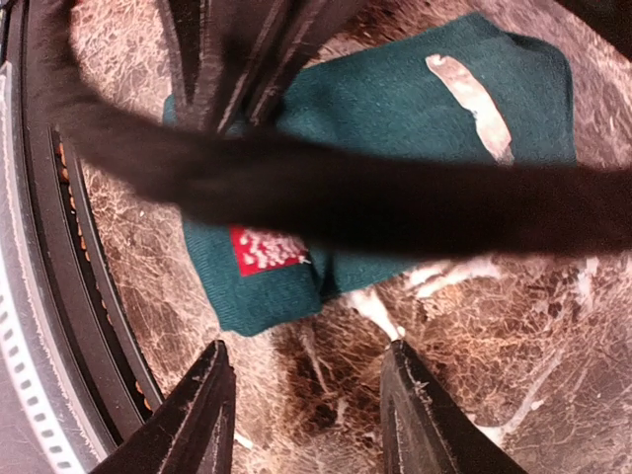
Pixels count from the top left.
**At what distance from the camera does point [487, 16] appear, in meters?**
Somewhere near 0.103 m.

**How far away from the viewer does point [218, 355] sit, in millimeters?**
Its depth is about 70 mm.

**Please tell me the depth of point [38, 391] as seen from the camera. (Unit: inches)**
Point [38, 391] sits about 5.5 in away.

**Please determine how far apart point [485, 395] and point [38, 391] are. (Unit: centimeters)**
Around 22.6 cm.

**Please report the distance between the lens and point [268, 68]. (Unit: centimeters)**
8.5 cm from the camera.

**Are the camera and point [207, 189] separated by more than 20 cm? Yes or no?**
no

